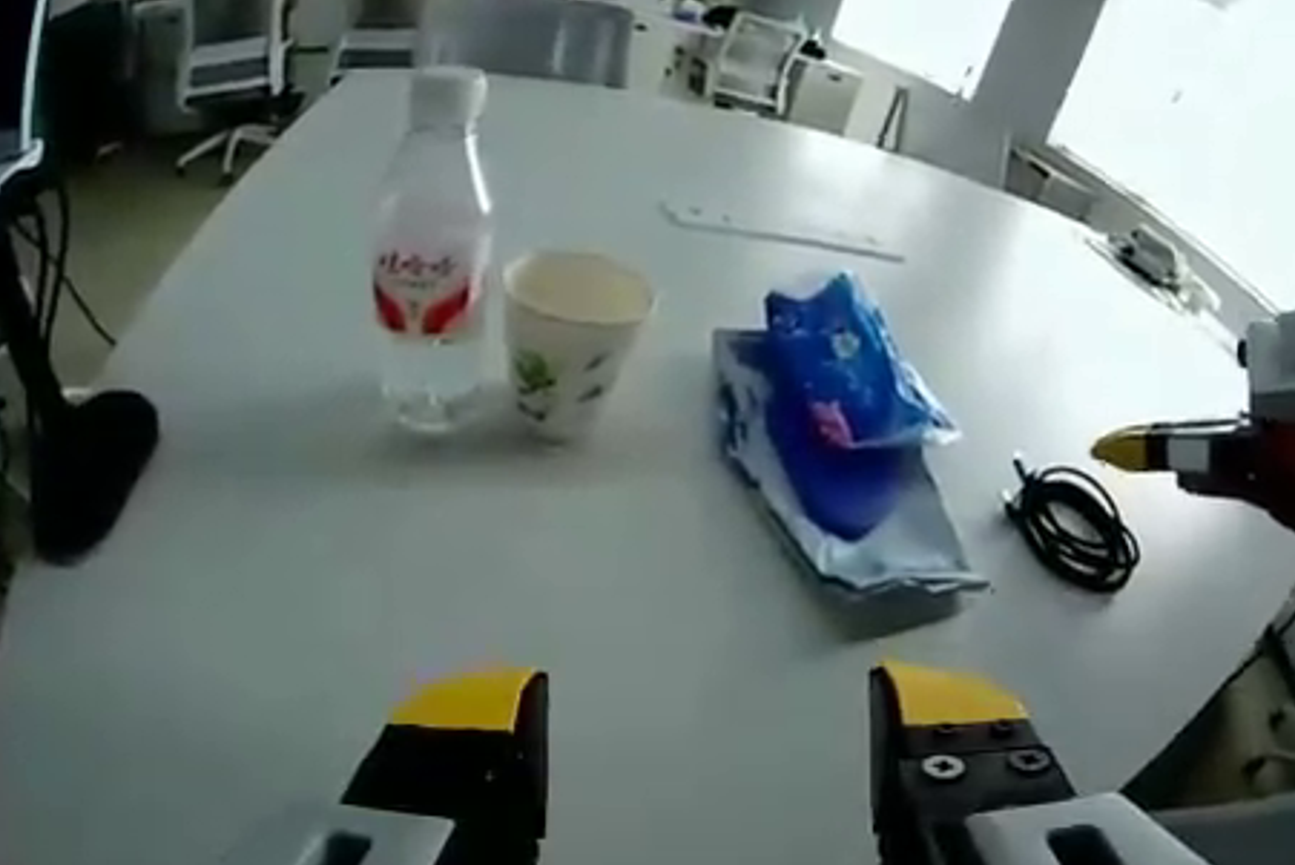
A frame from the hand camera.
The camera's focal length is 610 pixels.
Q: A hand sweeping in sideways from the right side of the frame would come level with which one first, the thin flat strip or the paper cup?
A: the thin flat strip
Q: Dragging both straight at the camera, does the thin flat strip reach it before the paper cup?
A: no
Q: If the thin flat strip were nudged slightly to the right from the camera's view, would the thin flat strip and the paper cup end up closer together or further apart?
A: further apart
